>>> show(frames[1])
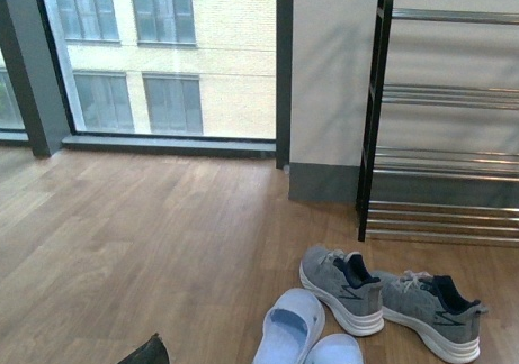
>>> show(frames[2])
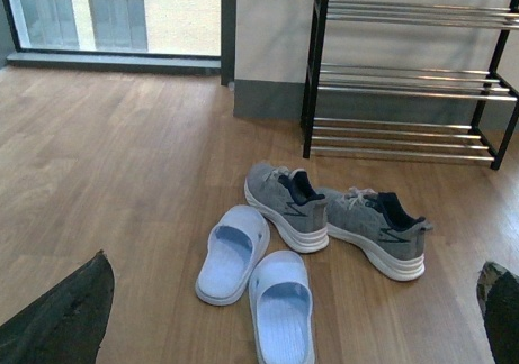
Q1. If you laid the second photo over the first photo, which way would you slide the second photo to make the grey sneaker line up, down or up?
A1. down

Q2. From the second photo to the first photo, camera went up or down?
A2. up

